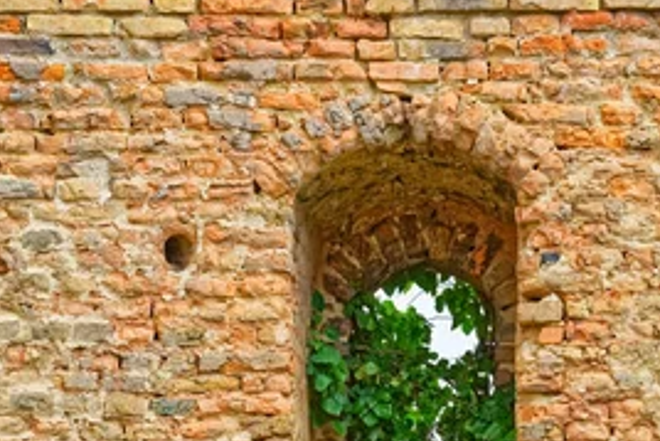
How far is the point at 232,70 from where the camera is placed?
25.3 ft

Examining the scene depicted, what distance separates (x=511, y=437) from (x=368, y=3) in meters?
1.47

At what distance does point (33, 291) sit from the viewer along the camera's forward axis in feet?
24.6

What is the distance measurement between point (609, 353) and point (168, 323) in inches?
54.0

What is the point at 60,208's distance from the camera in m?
7.57

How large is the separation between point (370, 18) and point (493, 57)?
0.41 meters

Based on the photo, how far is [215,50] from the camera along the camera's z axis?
7.73 metres

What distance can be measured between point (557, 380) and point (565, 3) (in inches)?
48.2

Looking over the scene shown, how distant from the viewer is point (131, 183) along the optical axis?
7596mm

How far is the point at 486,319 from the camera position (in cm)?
807

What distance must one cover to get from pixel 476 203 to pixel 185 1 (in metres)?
1.18

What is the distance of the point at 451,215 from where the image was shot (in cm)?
807

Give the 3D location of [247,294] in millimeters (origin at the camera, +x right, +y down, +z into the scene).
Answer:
(-258, 232, 7539)

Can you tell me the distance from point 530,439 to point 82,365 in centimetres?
141

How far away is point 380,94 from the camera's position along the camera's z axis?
7.71 m

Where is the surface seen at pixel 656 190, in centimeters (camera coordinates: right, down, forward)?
(102, -9, 763)

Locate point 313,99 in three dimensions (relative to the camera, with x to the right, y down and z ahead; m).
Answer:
(-0.05, -0.38, 7.69)

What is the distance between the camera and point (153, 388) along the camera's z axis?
7.43 metres
